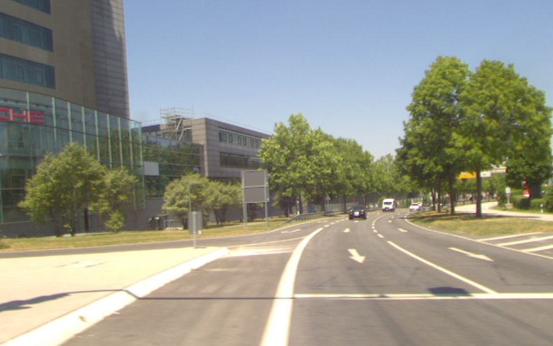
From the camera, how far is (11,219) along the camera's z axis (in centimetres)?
3772

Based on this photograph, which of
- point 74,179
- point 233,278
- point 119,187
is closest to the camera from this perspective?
point 233,278

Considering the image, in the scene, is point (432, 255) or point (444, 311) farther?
point (432, 255)

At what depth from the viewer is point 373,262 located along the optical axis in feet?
51.1

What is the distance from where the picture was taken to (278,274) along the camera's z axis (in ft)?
42.4

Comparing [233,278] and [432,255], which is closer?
[233,278]

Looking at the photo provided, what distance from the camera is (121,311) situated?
26.4ft

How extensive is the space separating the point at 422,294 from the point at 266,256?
27.8 feet

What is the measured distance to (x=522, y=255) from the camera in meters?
16.7

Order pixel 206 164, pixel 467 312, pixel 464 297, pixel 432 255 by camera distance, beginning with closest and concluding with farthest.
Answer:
pixel 467 312, pixel 464 297, pixel 432 255, pixel 206 164

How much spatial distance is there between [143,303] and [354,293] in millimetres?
3646

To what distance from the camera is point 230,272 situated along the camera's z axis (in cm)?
1318

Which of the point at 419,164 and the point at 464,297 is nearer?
the point at 464,297

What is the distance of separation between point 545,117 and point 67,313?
44710 millimetres

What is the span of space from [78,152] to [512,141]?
32.7 m

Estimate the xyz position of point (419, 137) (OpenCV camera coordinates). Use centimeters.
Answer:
(1230, -291, 4893)

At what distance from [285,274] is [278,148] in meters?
64.5

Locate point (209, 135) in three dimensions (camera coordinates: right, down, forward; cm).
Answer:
(-935, -497, 7860)

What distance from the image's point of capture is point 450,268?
44.8 feet

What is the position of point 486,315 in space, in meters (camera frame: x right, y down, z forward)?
(2.93, 1.91, 7.78)

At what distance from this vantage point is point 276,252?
64.2 feet

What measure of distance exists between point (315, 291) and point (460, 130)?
41245mm

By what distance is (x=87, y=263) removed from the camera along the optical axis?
46.4 feet
